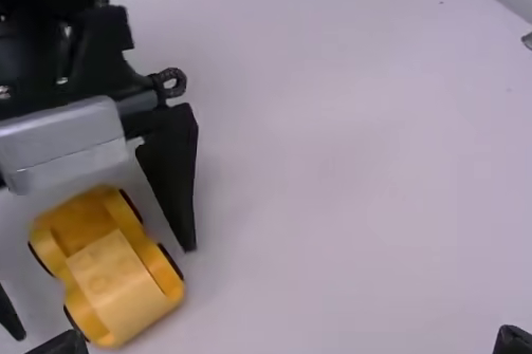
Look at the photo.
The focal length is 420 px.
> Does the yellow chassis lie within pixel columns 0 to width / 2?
yes
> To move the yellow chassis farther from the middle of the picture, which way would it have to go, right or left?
left
